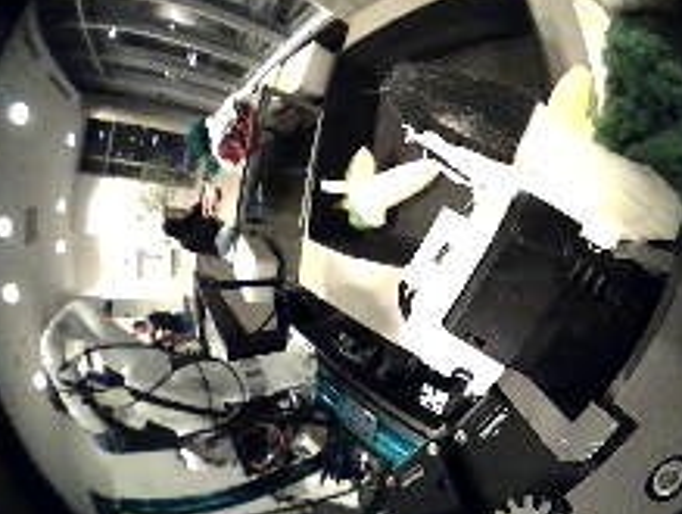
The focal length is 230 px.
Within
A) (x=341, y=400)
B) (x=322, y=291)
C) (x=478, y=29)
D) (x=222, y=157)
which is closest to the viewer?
(x=478, y=29)

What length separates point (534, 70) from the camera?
20.7cm

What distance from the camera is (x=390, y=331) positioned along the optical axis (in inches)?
18.56

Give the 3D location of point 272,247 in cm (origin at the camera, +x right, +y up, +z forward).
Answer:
(-75.7, 9.2, 260.9)

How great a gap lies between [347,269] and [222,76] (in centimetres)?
544.6

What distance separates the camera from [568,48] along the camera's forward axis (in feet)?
0.509

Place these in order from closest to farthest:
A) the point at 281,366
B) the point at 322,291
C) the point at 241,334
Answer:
1. the point at 281,366
2. the point at 322,291
3. the point at 241,334

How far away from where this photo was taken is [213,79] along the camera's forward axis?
12.135 ft

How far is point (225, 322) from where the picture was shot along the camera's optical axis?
908 mm

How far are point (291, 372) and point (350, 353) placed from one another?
0.159 metres

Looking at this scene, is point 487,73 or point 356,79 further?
point 356,79

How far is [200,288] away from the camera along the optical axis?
1.205m

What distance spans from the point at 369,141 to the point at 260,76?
359.5 centimetres

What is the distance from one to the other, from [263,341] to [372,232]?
577 mm

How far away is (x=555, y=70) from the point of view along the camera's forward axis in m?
0.185

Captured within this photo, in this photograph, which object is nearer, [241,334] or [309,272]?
[309,272]

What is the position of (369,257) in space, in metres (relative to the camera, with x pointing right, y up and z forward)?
(0.038, -0.001, 0.321)

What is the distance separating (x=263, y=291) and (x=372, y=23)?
225.3 centimetres

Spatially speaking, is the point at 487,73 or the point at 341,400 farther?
the point at 341,400

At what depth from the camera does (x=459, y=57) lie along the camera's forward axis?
0.306 meters

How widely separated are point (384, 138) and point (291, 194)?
191.7 centimetres

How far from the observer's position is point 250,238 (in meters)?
2.610

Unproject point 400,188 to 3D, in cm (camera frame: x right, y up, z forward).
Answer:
(9.8, 11.6, 37.8)
